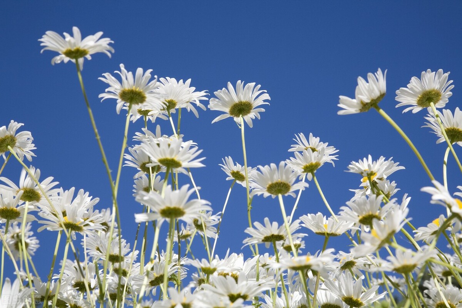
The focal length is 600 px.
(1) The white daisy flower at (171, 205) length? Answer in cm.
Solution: 5.4
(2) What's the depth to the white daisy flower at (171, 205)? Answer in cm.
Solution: 45.1
